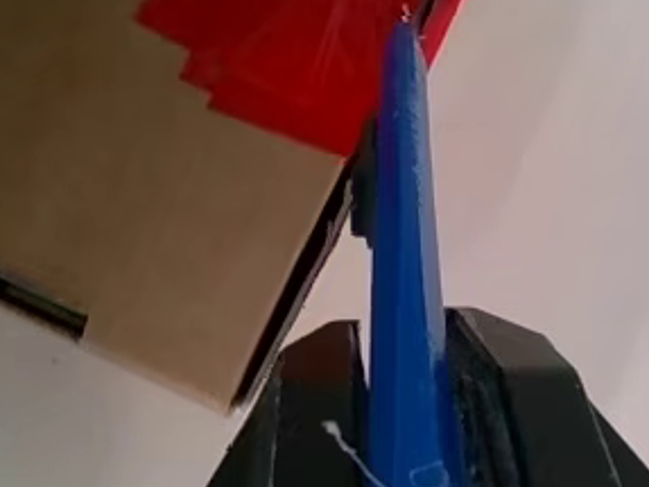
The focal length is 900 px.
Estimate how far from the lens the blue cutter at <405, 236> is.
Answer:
9 centimetres.
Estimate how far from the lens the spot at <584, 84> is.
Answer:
23 centimetres.
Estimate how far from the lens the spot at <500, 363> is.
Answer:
7 centimetres.
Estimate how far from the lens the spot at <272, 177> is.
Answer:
14 centimetres.
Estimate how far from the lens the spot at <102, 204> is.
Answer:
14 centimetres.
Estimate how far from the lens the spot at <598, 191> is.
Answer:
22 centimetres.
